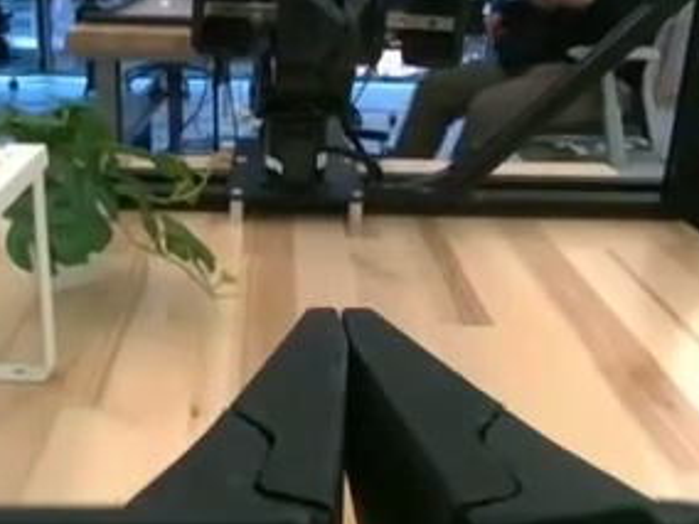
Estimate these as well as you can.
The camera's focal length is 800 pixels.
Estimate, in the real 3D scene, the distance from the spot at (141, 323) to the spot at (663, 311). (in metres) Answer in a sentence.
It's about 0.375 m.
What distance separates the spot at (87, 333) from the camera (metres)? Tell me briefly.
Maybe 0.522 m.
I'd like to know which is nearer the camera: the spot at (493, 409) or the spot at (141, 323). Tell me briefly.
The spot at (493, 409).
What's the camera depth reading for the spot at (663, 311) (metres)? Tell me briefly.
0.606 m or so.
